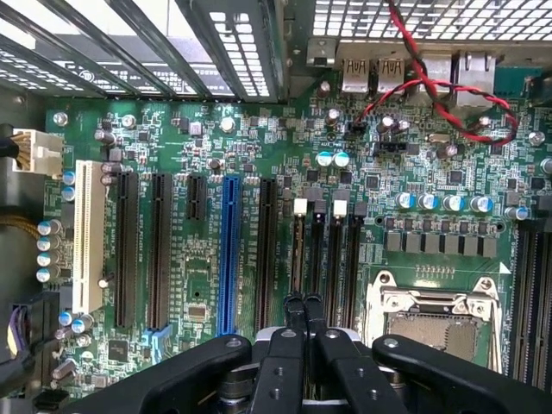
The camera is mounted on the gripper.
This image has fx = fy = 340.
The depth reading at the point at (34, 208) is 20 cm.
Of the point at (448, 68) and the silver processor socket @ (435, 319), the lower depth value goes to the point at (448, 68).
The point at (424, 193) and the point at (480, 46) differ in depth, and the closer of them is the point at (480, 46).
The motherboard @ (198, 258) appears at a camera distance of 20 cm.
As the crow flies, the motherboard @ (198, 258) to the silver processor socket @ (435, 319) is 14 cm.
